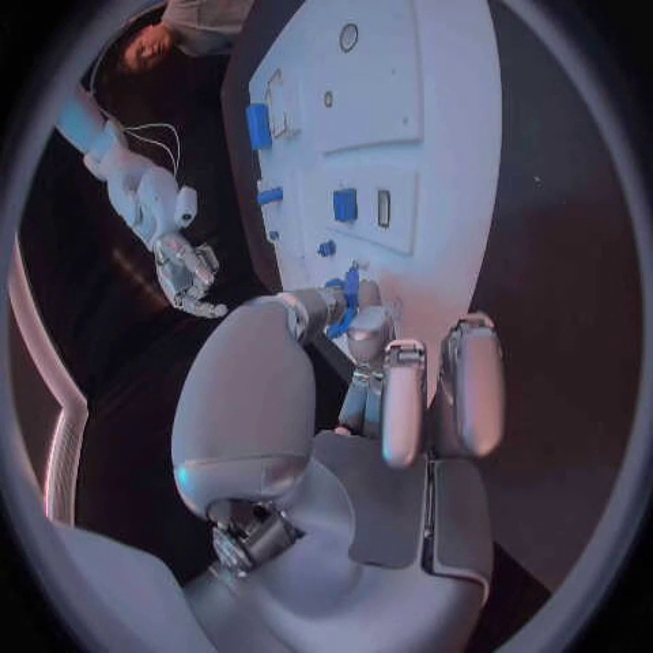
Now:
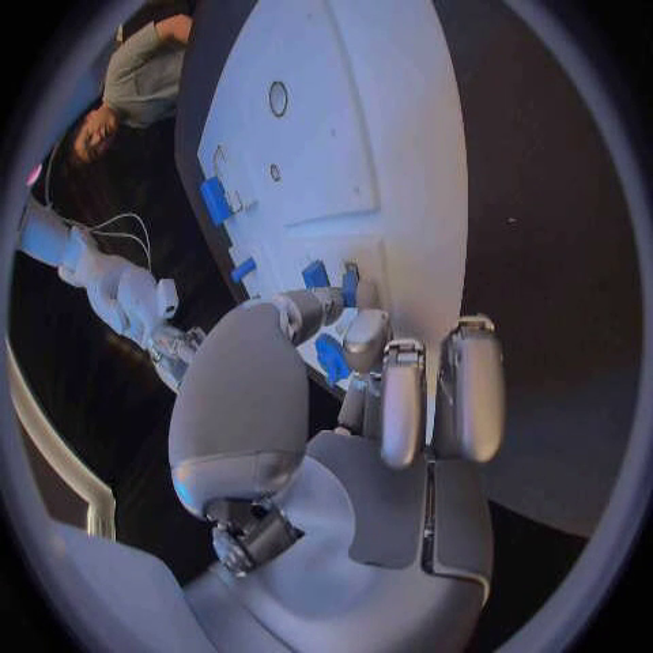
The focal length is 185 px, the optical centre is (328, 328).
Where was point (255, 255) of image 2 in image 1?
[284, 184]
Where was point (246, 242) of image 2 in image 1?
[278, 171]
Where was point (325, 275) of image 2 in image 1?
[354, 204]
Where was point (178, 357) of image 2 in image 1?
[184, 263]
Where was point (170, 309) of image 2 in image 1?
[187, 217]
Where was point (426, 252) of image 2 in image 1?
[459, 193]
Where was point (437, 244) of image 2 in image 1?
[470, 188]
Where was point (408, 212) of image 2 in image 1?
[448, 154]
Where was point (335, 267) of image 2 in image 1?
[367, 195]
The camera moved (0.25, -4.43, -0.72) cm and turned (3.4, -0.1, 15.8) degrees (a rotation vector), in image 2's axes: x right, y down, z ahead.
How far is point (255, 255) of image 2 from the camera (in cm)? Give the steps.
In image 1: (284, 184)
Lens distortion: too large to triangulate
Depth: about 26.1 cm
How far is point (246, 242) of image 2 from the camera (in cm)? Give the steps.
In image 1: (278, 171)
Lens distortion: too large to triangulate
Depth: about 26.2 cm
